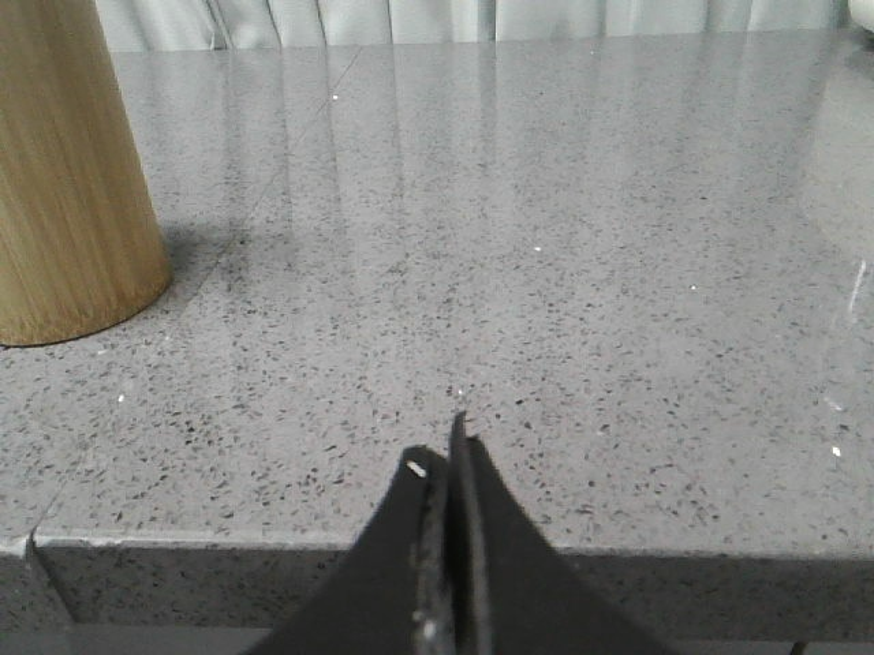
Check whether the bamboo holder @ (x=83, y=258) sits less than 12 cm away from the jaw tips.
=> no
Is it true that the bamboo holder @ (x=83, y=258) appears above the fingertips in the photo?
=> yes
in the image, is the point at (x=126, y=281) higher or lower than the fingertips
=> higher
